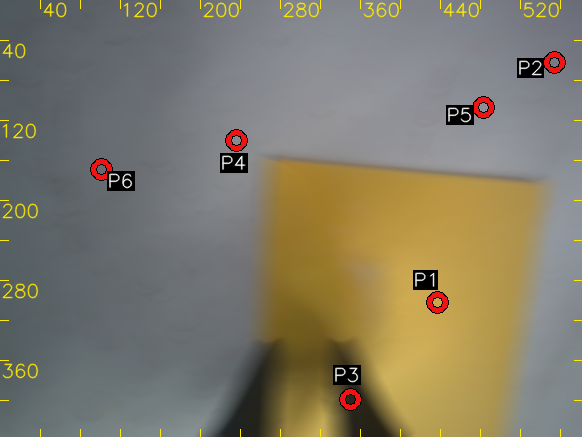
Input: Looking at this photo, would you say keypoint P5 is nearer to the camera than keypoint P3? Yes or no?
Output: No
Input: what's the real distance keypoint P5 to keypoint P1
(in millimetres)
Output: 75
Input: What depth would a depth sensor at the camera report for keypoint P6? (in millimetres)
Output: 92
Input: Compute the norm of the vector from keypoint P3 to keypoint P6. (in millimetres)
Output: 108
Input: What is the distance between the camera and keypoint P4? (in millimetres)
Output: 91
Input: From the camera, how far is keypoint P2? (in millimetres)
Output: 88
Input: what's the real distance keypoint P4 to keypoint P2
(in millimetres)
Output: 128
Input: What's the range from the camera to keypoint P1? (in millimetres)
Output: 97
